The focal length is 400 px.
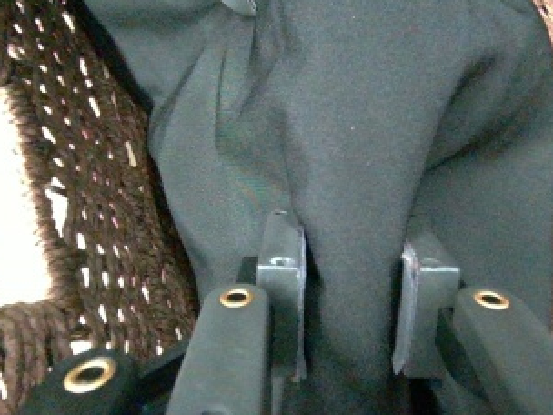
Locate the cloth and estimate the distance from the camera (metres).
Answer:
(353, 104), 0.081 metres

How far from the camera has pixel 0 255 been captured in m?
0.117

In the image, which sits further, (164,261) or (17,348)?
(164,261)

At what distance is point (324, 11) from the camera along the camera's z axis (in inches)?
3.31

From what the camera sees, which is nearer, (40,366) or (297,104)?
(297,104)

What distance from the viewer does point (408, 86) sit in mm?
81

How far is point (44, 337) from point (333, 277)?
8.6 centimetres

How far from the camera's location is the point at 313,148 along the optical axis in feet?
0.269

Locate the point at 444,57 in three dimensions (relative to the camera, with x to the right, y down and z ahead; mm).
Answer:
(36, -32, 82)

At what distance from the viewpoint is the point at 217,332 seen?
0.202ft

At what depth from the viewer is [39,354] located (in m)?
0.110

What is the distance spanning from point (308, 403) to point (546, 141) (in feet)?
0.334

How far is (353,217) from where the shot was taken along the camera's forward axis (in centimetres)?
8.0

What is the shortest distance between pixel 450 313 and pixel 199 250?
0.336 feet

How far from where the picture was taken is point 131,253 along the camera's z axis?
0.180 metres

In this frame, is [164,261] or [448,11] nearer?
[448,11]

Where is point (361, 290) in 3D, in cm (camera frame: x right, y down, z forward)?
(1.7, 1.7, 7.9)

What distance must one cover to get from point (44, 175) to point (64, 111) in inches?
1.63
